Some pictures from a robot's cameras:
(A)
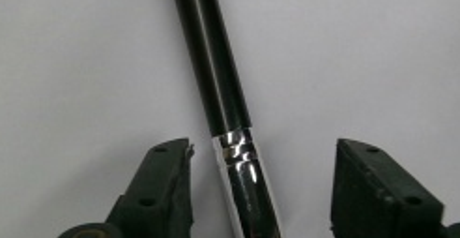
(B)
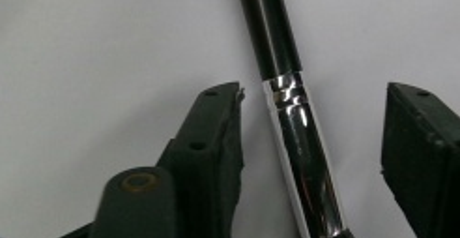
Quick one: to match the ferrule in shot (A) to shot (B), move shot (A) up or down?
Up

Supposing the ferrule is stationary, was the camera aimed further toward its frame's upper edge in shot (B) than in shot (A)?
No

